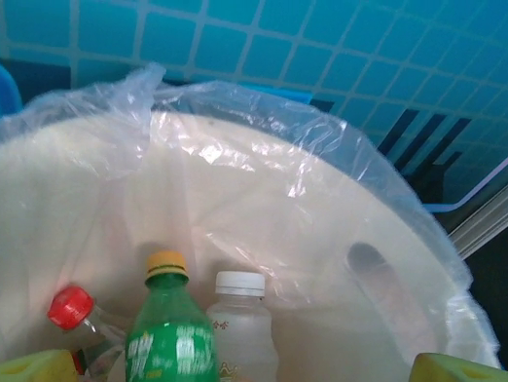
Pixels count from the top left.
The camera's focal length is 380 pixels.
Prompt: Viewing this image upside down (turned, not mirrored), which side of the red-capped bottle at (72, 308) is the green bottle at (173, 381) on, right or left?
A) right
B) left
Response: B)

Prompt: Starting at the red-capped bottle at (72, 308) in the picture, which direction, right or left, leads horizontally to the green bottle at (173, 381)?
A) left
B) right
Response: B)

Prompt: If the photo is rotated 90 degrees clockwise, which ends up farther right: the green bottle at (173, 381) or the red-capped bottle at (72, 308)?
A) the red-capped bottle
B) the green bottle
Response: A)

